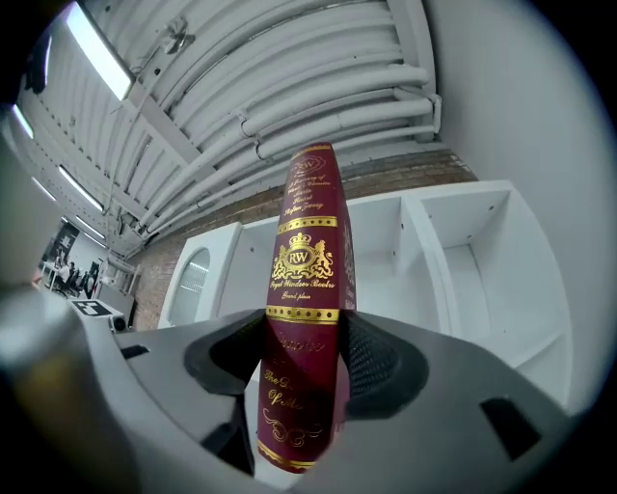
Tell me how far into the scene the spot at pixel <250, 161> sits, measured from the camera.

80.9 cm

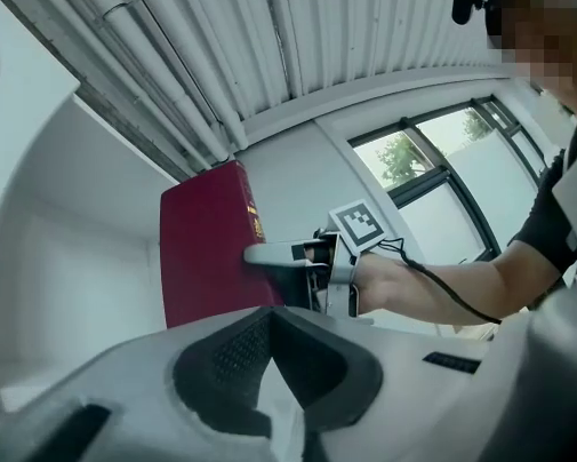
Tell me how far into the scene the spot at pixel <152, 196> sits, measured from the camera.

30.5 cm

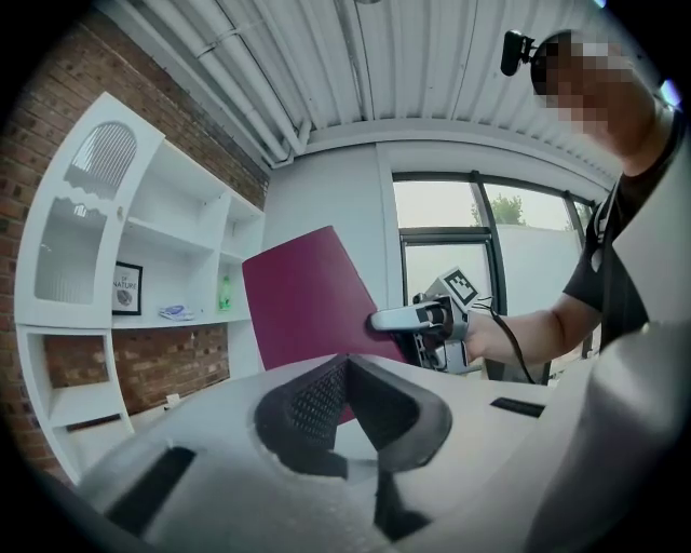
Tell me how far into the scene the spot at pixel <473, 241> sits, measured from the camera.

124.3 cm

